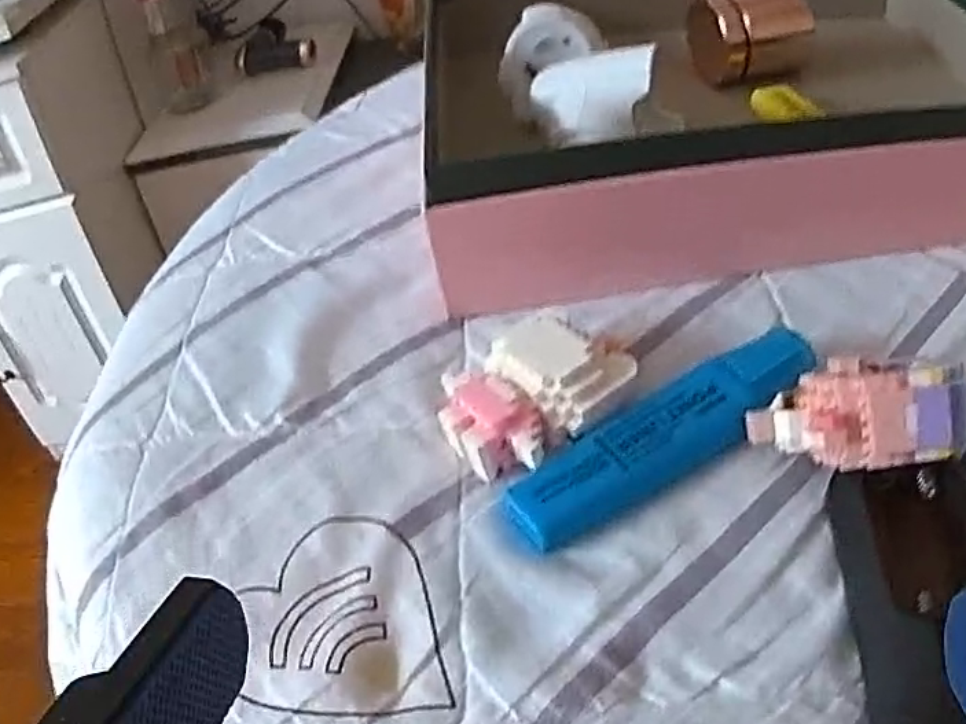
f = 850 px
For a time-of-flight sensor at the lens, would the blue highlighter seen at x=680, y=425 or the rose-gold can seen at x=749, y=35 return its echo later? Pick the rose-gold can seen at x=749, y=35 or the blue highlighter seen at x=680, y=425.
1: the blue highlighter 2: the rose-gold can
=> 2
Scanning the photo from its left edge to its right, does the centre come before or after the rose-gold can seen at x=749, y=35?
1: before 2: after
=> 1
